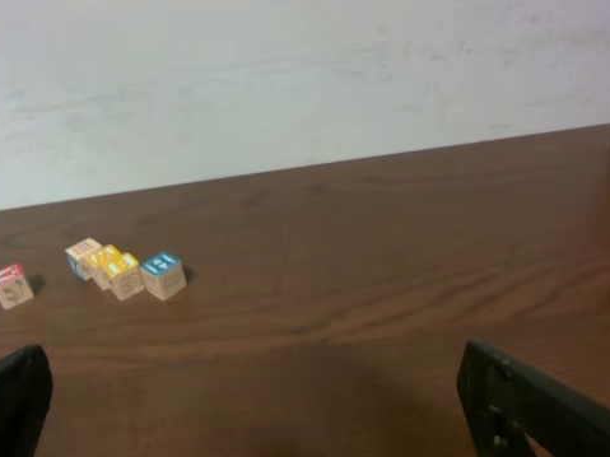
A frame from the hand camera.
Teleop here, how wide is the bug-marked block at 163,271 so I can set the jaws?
I'd say 4.1 cm.
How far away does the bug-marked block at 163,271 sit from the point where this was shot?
Depth: 38.1 cm.
